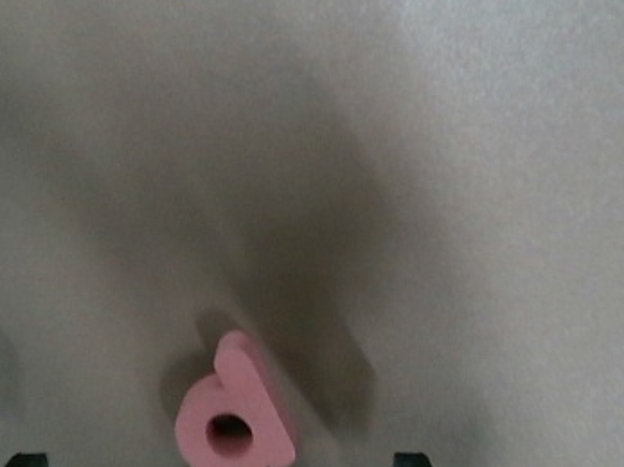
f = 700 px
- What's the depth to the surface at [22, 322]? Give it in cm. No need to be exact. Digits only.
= 15
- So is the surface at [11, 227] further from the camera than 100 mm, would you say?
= yes
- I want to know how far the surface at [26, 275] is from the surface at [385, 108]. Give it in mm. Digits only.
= 86
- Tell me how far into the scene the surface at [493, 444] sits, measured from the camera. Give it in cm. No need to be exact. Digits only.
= 16
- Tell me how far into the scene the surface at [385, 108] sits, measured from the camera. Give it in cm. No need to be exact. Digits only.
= 14
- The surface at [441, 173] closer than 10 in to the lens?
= yes
